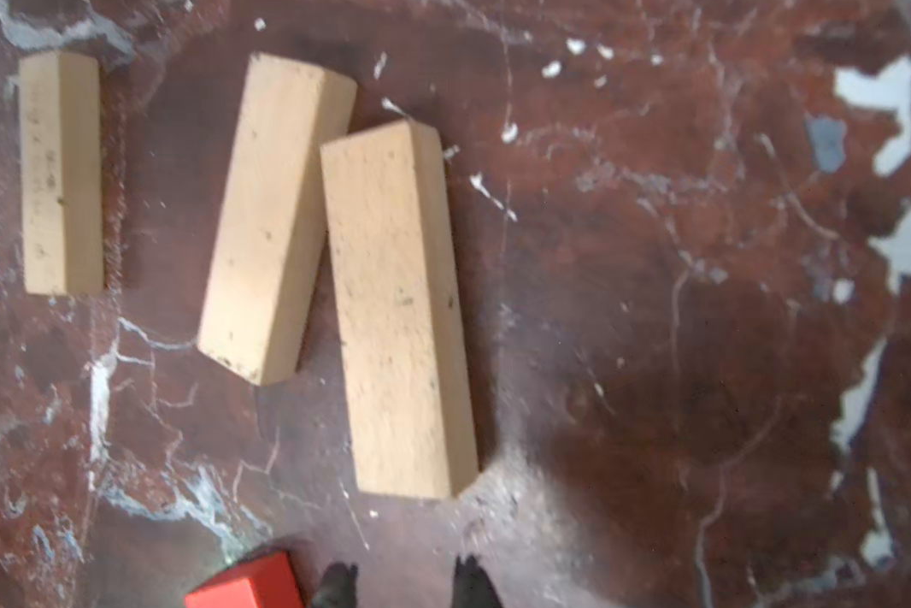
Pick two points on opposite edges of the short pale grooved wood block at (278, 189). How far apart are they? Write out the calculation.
Physical span: about 7.5 cm
Endpoints: (239, 375), (305, 63)
Span in the image = sqrt((305 - 239)^2 + (375 - 63)^2) = 319 px
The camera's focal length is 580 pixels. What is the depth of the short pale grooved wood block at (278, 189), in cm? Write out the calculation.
Distance from the camera = focal length * physical span / span in the image = 580 * 7.5 / 319 = 13.6 cm
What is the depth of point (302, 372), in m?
0.159
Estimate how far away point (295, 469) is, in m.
0.161
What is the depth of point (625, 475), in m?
0.117
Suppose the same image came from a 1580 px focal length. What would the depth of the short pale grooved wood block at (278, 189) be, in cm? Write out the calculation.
Distance from the camera = focal length * physical span / span in the image = 1580 * 7.5 / 319 = 37.1 cm
